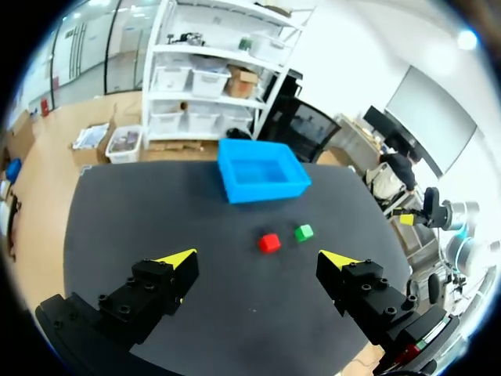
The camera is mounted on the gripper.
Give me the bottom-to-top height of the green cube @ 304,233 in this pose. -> It stands 28 mm high.
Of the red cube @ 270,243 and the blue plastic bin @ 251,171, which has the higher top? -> It's the blue plastic bin.
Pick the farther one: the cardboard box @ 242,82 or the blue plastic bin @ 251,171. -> Farther: the cardboard box
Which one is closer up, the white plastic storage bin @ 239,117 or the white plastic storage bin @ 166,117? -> The white plastic storage bin @ 166,117 is nearer the lens.
